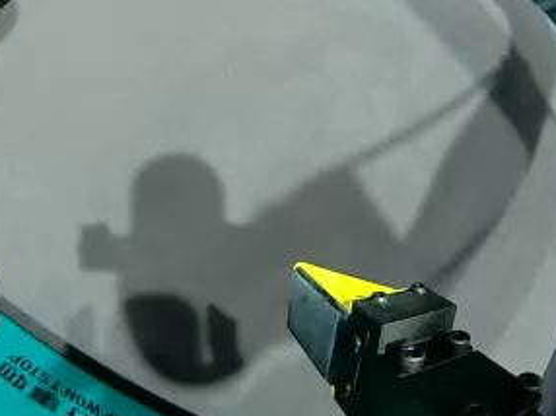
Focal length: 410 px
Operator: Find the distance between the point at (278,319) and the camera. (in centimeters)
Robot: Depth: 32.8 cm.
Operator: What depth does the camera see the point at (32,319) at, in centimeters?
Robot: It's roughly 27.0 cm from the lens.
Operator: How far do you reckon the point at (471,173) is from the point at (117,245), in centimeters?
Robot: Around 34.2 cm.
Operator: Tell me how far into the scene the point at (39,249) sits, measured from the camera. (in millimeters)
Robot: It's 275 mm away.
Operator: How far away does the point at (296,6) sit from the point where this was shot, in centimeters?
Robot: 34.8 cm, roughly.
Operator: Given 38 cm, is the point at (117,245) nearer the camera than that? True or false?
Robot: True
